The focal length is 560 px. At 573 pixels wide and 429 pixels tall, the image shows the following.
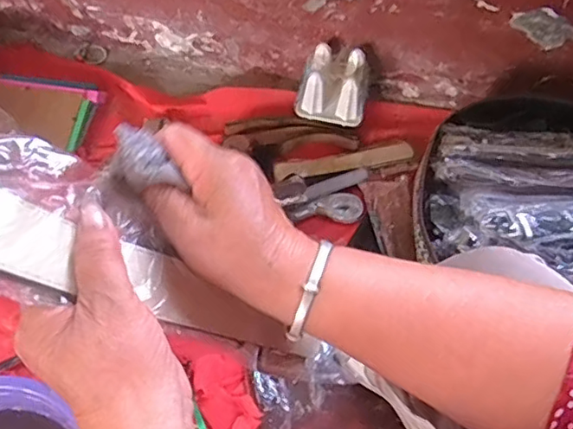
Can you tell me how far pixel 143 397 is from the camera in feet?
0.831

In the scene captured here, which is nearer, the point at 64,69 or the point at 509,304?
the point at 509,304

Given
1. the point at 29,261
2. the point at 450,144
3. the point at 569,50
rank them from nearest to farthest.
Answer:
the point at 29,261, the point at 450,144, the point at 569,50

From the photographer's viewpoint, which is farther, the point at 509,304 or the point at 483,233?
the point at 483,233

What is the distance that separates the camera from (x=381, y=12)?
3.168 feet

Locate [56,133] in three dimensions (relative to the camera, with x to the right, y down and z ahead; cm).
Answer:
(-41.6, -14.7, 101.1)

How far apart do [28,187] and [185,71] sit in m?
0.902

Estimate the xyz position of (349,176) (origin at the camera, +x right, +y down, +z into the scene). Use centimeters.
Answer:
(11.2, -6.7, 99.4)

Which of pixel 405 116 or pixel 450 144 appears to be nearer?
pixel 450 144

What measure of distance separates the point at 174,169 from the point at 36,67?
0.944 meters

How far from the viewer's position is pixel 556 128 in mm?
903

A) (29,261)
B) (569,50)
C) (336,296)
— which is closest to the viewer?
(29,261)

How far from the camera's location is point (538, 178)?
796 millimetres

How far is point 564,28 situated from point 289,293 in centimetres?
84.1

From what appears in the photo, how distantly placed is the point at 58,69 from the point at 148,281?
0.946 meters

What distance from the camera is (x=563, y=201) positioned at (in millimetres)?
775

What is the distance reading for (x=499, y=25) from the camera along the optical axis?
3.077 feet

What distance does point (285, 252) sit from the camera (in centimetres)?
30.0

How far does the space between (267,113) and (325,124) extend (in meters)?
0.130

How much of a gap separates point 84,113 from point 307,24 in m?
0.446

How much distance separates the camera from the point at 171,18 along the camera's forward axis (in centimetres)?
108.1

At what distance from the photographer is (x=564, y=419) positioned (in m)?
0.295

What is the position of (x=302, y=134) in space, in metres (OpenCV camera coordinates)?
(0.030, -0.148, 1.033)
